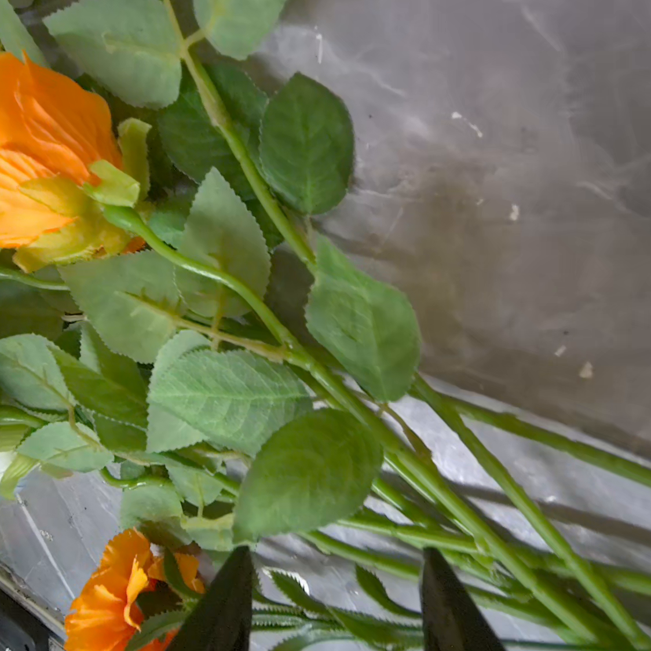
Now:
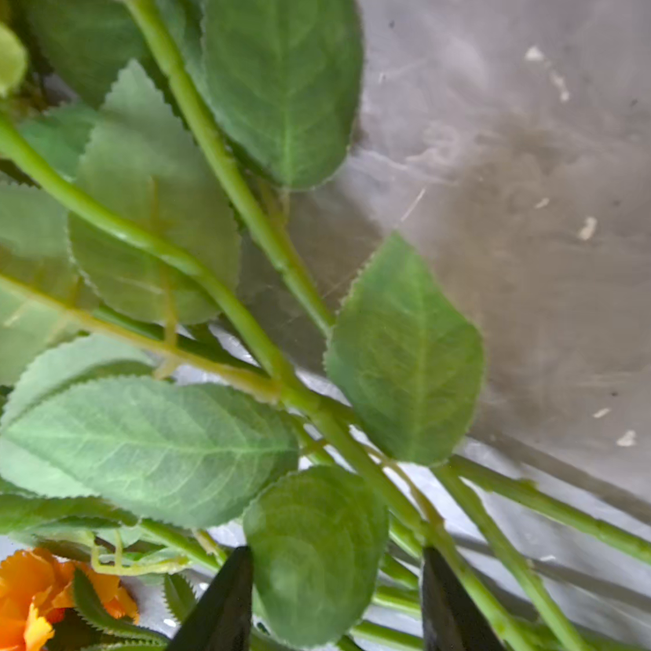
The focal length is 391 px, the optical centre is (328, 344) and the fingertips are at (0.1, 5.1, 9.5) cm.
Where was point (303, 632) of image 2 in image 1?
[311, 518]
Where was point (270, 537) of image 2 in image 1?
[291, 450]
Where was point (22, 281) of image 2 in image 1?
[156, 304]
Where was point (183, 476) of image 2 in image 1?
[241, 417]
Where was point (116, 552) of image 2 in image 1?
[198, 513]
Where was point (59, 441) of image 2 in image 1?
[176, 398]
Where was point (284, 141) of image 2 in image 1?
[306, 188]
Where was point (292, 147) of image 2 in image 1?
[311, 191]
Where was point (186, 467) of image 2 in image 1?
[241, 410]
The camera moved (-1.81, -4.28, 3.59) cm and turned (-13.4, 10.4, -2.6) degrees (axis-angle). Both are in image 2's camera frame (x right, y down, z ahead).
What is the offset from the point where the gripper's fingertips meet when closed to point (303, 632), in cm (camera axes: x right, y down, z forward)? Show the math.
Same point in image 1: (311, 518)
Lens distortion: small
Corrected for the turn = (311, 518) rotated by (13.4, -10.4, 2.6) degrees = (236, 417)
Disparity in y = 417 - 632 = -215 px
Pixels from centre = 417 - 344 = 73 px
Depth = (focal length * move down - pixels from centre * move ahead) / disparity = (391 * (-4.28) - 73 * 3.59) / (-215) = (-1673.48 - 262.07) / (-215) = -1935.55 / (-215) = 9.0 cm
Right of the camera ≈ -0.6 cm
Down from the camera ≈ 6.2 cm
Offset = (right, down, depth) - fingertips = (-0.6, 6.2, 9.0) - (0.1, 5.1, 9.5) = (-0.7, 1.1, -0.5) cm
Between the fingers? yes
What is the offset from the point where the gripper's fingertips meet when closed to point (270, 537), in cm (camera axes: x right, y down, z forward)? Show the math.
Same point in image 1: (291, 450)
Lens distortion: small
Corrected for the turn = (291, 450) rotated by (13.4, -10.4, 2.6) degrees = (217, 354)
Disparity in y = 354 - 537 = -183 px
Pixels from centre = 354 - 344 = 10 px
Depth = (focal length * move down - pixels from centre * move ahead) / disparity = (391 * (-4.28) - 10 * 3.59) / (-183) = (-1673.48 - 35.9) / (-183) = -1709.38 / (-183) = 9.3 cm
Right of the camera ≈ -1.4 cm
Down from the camera ≈ 4.3 cm
Offset = (right, down, depth) - fingertips = (-1.4, 4.3, 9.3) - (0.1, 5.1, 9.5) = (-1.5, -0.8, -0.2) cm
Between the fingers? yes
